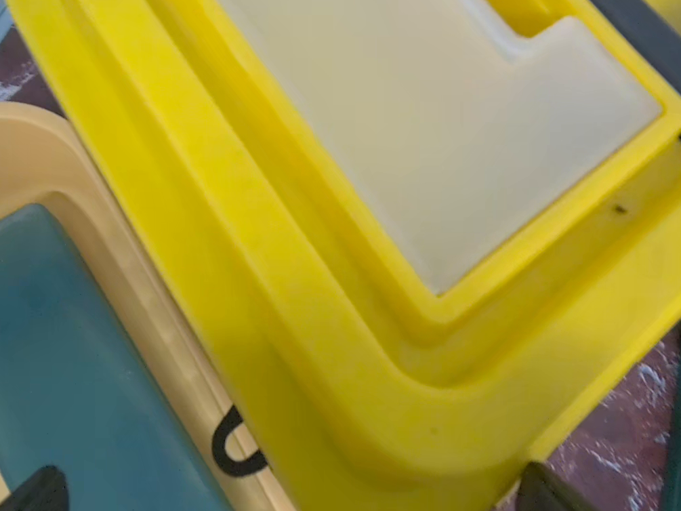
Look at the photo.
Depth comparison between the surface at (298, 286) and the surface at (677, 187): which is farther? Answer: the surface at (677, 187)
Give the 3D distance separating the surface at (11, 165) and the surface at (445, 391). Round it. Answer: 23 cm
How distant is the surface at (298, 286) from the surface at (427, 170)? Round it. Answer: 4 cm
